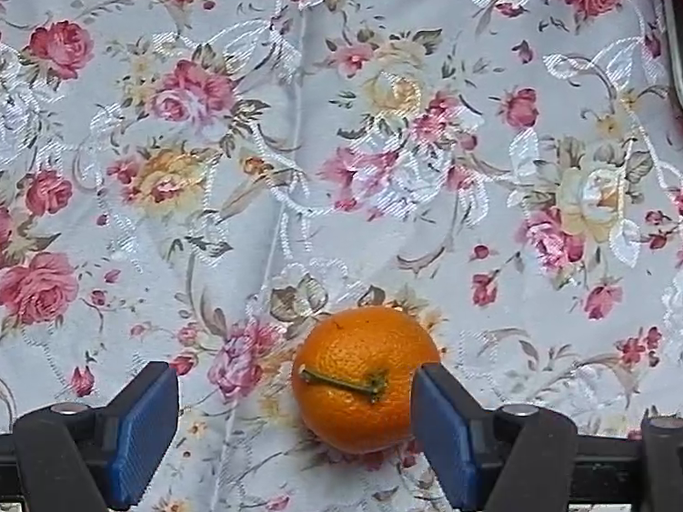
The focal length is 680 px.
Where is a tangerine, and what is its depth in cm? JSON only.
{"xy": [356, 363], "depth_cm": 17.9}
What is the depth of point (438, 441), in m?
0.113
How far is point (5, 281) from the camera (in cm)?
21.2
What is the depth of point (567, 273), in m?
0.216
